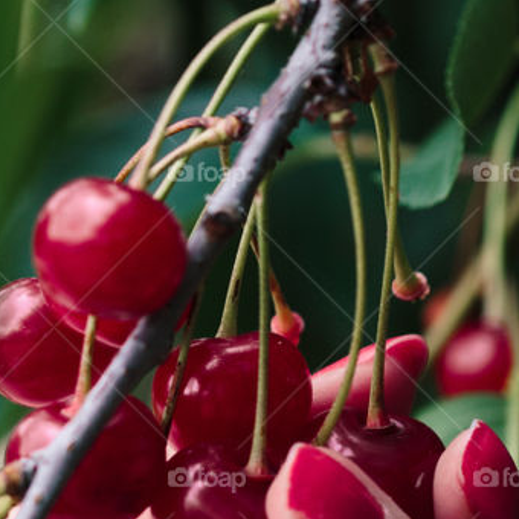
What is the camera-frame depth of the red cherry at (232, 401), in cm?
55.2
